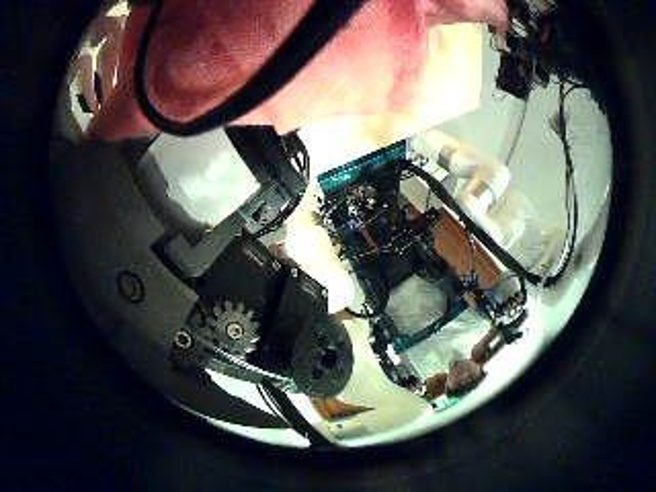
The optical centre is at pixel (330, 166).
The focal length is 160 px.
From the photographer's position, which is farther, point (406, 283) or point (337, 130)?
point (406, 283)

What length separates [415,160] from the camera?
530 millimetres

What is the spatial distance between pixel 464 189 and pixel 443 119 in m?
0.26

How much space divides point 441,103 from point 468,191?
0.28 m

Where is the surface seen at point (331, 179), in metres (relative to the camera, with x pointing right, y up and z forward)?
(0.002, -0.040, 0.462)

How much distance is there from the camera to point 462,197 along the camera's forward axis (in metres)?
0.28

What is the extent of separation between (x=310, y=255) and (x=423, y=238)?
0.23 meters

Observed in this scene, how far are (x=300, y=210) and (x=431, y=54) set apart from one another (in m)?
0.51

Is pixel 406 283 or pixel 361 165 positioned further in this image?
pixel 406 283

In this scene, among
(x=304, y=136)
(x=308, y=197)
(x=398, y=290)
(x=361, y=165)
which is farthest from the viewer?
(x=398, y=290)

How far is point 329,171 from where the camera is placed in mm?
441

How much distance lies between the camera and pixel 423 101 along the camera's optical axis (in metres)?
0.37

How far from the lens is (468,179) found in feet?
1.02

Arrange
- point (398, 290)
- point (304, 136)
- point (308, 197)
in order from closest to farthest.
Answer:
point (304, 136), point (308, 197), point (398, 290)

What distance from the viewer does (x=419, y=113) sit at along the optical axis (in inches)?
15.09

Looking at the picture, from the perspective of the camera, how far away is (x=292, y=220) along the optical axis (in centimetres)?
30.8

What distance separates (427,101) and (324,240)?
44.0 cm

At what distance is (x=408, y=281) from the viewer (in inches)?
22.09

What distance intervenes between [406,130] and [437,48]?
24.9cm

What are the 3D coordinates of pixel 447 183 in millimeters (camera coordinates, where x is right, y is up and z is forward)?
(982, -146, 1097)

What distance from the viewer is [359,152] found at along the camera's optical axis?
0.39 meters

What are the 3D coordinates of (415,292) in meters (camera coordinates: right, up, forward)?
(0.384, -0.572, 0.516)
